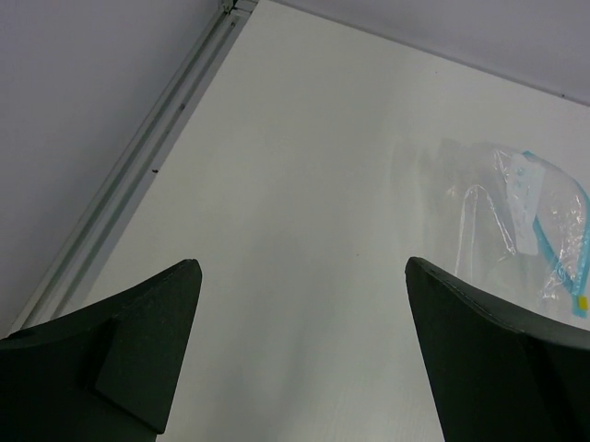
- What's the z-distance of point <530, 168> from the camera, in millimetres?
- Around 527 mm.
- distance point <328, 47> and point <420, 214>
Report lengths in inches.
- Around 12.6 in.
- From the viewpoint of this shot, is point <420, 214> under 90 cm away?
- Yes.
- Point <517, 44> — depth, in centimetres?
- Around 57.9 cm.
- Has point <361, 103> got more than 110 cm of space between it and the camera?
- No.
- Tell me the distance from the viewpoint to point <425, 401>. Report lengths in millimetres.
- Around 377 mm.
